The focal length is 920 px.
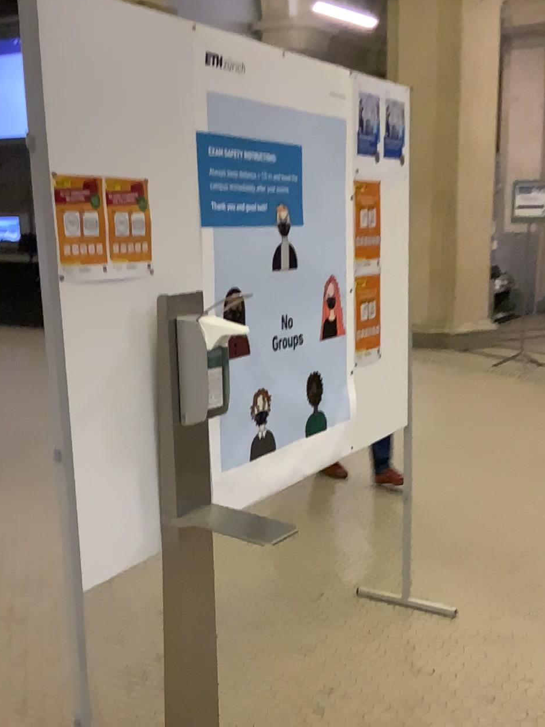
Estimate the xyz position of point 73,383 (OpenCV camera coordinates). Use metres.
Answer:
(-0.40, 0.04, 1.86)

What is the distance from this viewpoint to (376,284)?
3161 millimetres

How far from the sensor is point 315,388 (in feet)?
9.27

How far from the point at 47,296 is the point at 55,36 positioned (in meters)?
0.49

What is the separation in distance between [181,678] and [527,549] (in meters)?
2.36

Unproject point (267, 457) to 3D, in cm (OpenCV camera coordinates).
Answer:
(-1, 27, 260)

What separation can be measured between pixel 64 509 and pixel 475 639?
6.32ft

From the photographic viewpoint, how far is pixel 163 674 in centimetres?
224

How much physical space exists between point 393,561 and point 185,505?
2071 millimetres

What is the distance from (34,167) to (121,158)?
0.23m

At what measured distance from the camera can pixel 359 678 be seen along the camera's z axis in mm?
2990

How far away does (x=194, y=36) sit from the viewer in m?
2.16

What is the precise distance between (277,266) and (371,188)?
2.18 feet

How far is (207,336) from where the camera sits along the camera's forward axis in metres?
2.07

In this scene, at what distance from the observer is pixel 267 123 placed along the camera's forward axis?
2.49 metres

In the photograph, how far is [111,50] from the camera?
1.94 m

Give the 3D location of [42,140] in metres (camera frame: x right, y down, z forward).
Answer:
(-0.43, -0.42, 1.79)

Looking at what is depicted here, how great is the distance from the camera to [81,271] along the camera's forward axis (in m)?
1.90
